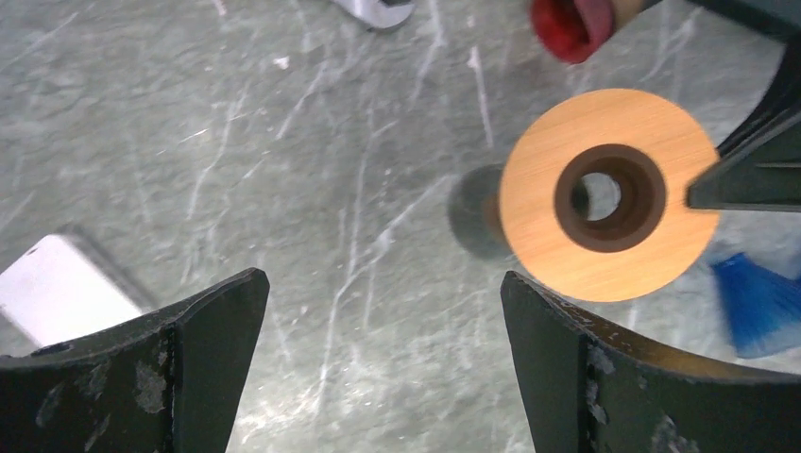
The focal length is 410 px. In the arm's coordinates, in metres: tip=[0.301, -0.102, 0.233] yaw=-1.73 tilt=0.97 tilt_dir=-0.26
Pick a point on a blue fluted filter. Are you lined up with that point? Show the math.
Blue fluted filter: pixel (760, 296)
Going straight down, the gripper lands at: (358, 267)
Gap right in the picture: about 0.367 m
Gap up in the picture: about -0.024 m
Picture right, in the arm's axes = (cos(yaw), sin(yaw)) = (cos(-1.73), sin(-1.73)) = (-0.159, -0.987)
Picture up, in the arm's axes = (-sin(yaw), cos(yaw)) = (0.987, -0.159)
Move = gap right * picture right + gap up * picture up = 0.367 * (-0.159, -0.987) + (-0.024) * (0.987, -0.159) = (-0.082, -0.358) m
New position = tip + move = (0.301, -0.102) + (-0.082, -0.358) = (0.219, -0.460) m
Length of the move = sqrt((-0.082)^2 + (-0.358)^2) = 0.367 m
Lined up (within 0.02 m)? 0.367 >= 0.02, so no
